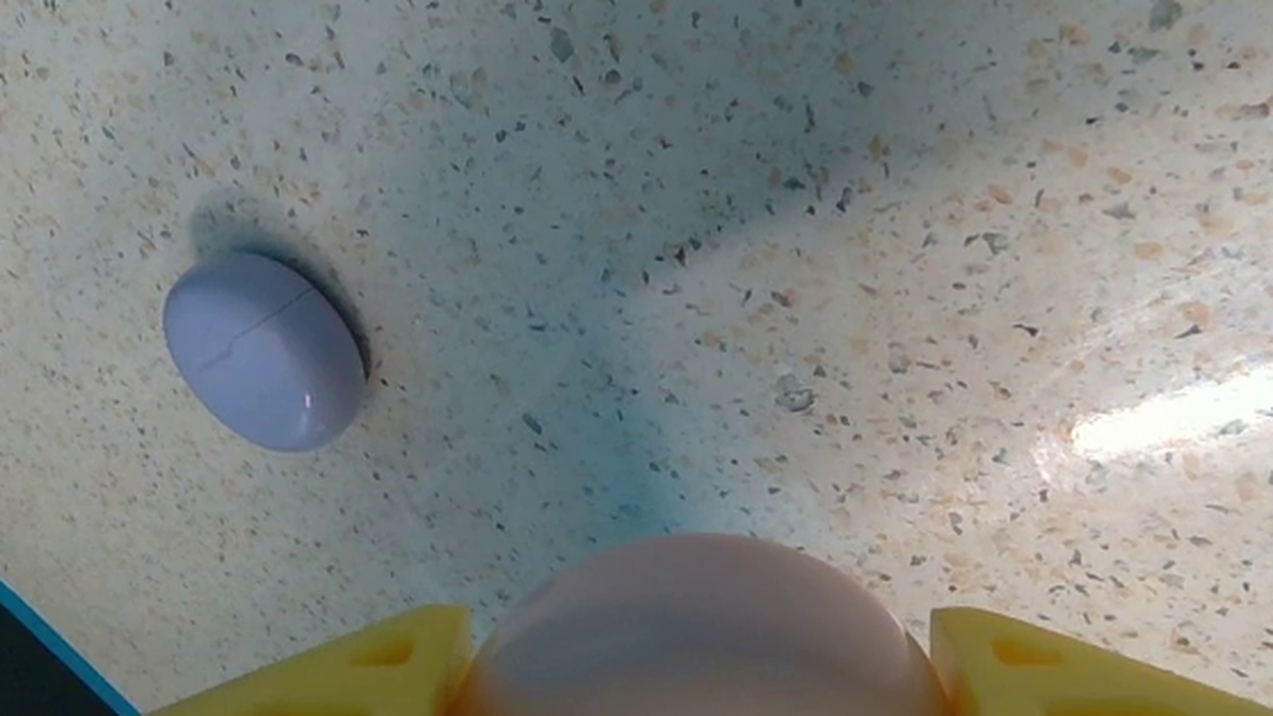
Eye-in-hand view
<question>Jaw opening for the purple case near (263,351)?
a. 4.7 centimeters
b. 10.1 centimeters
c. 21.5 centimeters</question>
<answer>a</answer>
<question>how far apart the purple case near (263,351) and the pink case near (702,705)
a. 15.2 centimeters
b. 10.1 centimeters</question>
<answer>a</answer>
<question>How far does the camera sit from the pink case near (702,705)?
a. 36.5 centimeters
b. 7.0 centimeters
c. 12.2 centimeters
d. 21.1 centimeters</question>
<answer>b</answer>
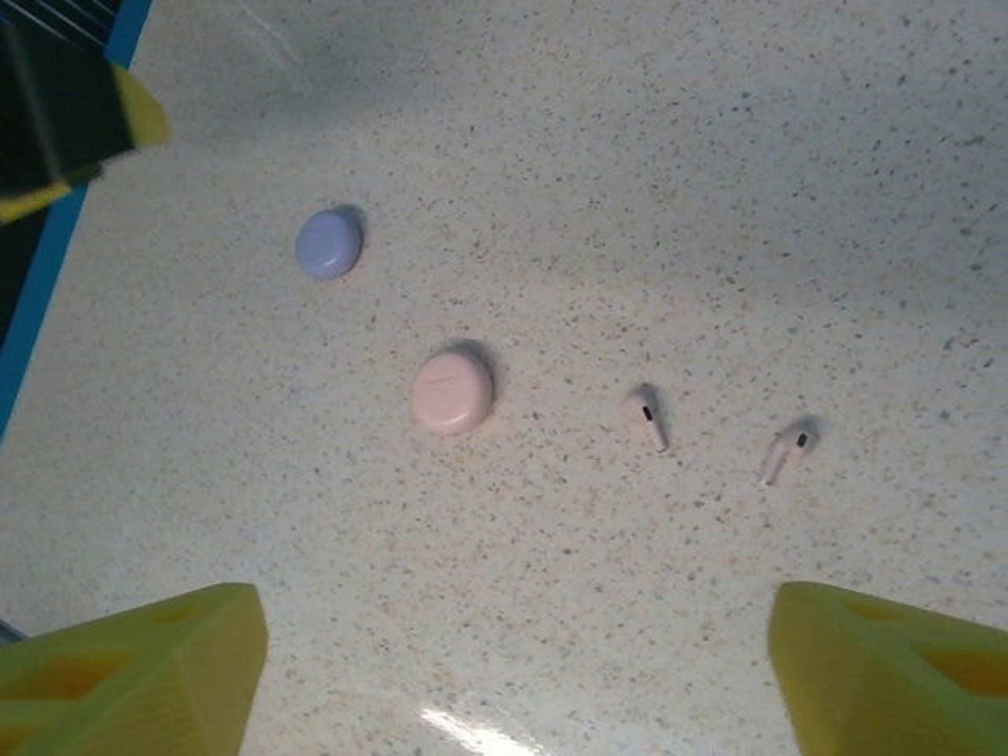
<question>Jaw opening for the closed round pink charging case?
a. 4.8 centimeters
b. 9.8 centimeters</question>
<answer>a</answer>
<question>How far does the camera sit from the closed round pink charging case?
a. 52.7 centimeters
b. 34.5 centimeters</question>
<answer>b</answer>
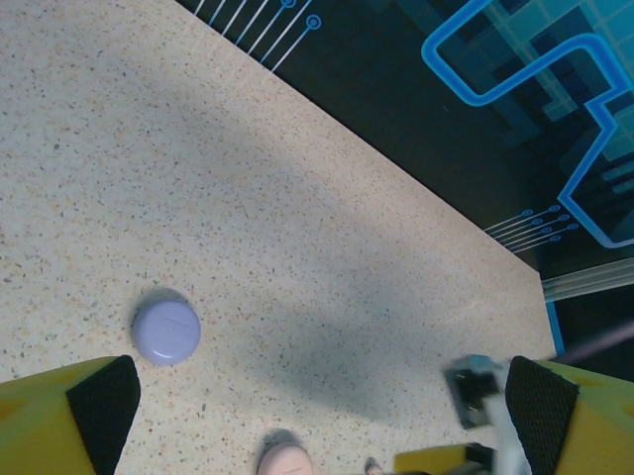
<question>How far does the camera sit from the purple case?
a. 28.0 centimeters
b. 51.9 centimeters
c. 96.0 centimeters</question>
<answer>a</answer>
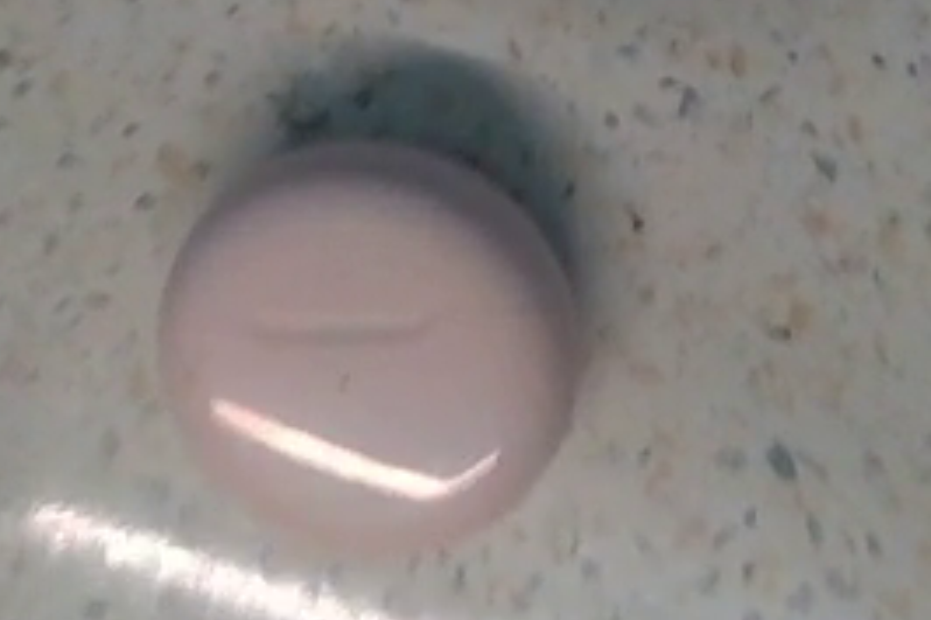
<question>How far does the camera sit from the pink case?
a. 15.0 centimeters
b. 71.2 centimeters
c. 25.3 centimeters
d. 42.4 centimeters</question>
<answer>a</answer>
